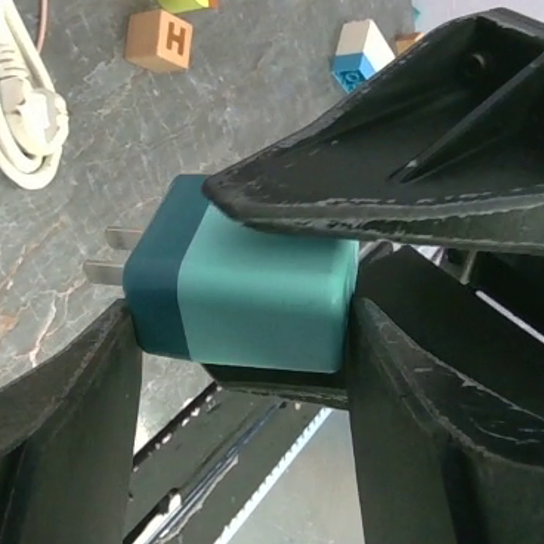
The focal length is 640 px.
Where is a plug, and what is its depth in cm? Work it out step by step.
Pixel: (238, 291)
Opposite edges: (129, 255), (351, 297)
Span in the image = sqrt((351 - 129)^2 + (297 - 255)^2) = 226 px
Actual span: about 4.4 cm
Depth = focal length * actual span / span in the image = 640 * 4.4 / 226 = 12.5 cm
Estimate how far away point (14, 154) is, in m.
0.323
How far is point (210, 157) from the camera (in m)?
0.487
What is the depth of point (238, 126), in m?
0.513
